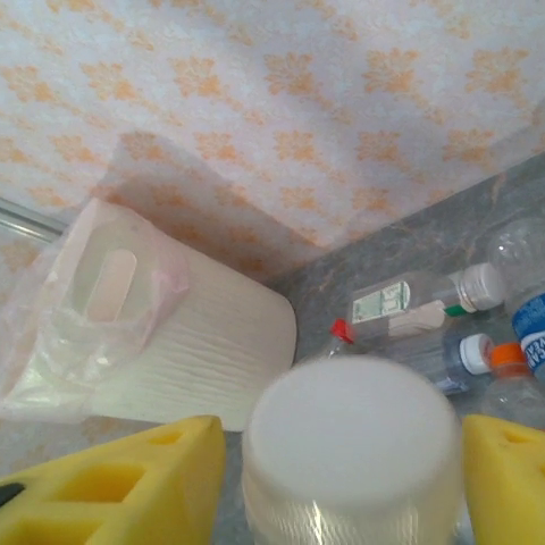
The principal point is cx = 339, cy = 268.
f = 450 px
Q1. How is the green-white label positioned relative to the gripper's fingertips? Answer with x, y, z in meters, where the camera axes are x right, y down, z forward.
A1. 0.051, -0.004, 0.343

